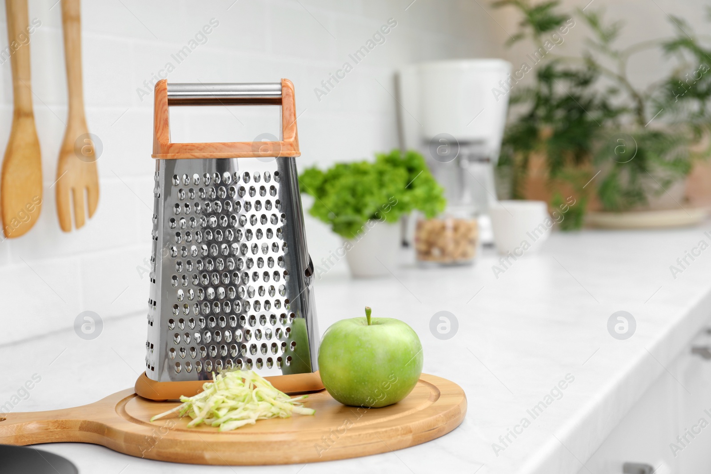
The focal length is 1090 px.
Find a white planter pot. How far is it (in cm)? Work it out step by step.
Position in the image: (374, 250)
Opposite edges: (353, 277), (397, 222)
Size in the image = sqrt((397 - 353)**2 + (277 - 222)**2) = 70 px
Physical size ~ 9.0 cm
Distance = focal length * physical size / size in the image = 1090 * 9.0 / 70 = 140.1 cm
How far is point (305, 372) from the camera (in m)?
0.909
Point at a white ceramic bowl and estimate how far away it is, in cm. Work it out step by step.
Position in the image: (520, 226)
Opposite edges: (493, 229), (553, 221)
Size in the image = sqrt((553 - 493)**2 + (229 - 221)**2) = 61 px
Physical size ~ 8.8 cm
Distance = focal length * physical size / size in the image = 1090 * 8.8 / 61 = 157.2 cm
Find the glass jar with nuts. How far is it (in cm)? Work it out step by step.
Position in the image: (447, 239)
Opposite edges: (414, 245), (478, 233)
Size in the image = sqrt((478 - 414)**2 + (245 - 233)**2) = 65 px
Physical size ~ 8.7 cm
Distance = focal length * physical size / size in the image = 1090 * 8.7 / 65 = 145.9 cm
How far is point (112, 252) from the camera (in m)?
1.195
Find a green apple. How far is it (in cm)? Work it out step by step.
Position in the image: (369, 361)
Opposite edges: (318, 364), (422, 357)
Size in the image = sqrt((422 - 318)**2 + (364 - 357)**2) = 104 px
Physical size ~ 8.3 cm
Distance = focal length * physical size / size in the image = 1090 * 8.3 / 104 = 87.0 cm
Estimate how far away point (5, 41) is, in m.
1.088
